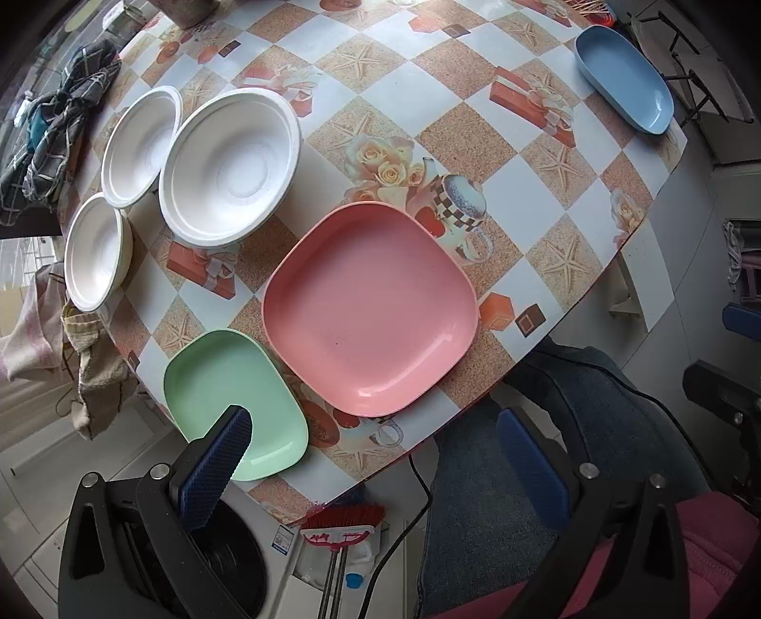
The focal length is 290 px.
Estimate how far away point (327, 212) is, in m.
0.226
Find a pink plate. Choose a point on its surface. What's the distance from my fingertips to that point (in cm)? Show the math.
Where the fingertips would meet: pixel (373, 400), depth ≈ 13.1 cm
Pink plate: pixel (371, 312), depth ≈ 23.9 cm
Ahead = object depth - fingertip depth = 23.9 - 13.1 = 10.8 cm
Right of the fingertips ≈ -0.2 cm
Down from the fingertips ≈ -4.4 cm
Total distance = √(ahead² + right² + down²) = √(10.8² + (-0.2)² + (-4.4)²) = 11.7 cm
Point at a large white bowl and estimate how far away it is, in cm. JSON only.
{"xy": [228, 170], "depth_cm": 22.2}
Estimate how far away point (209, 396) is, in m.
0.264
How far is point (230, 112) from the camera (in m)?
0.174
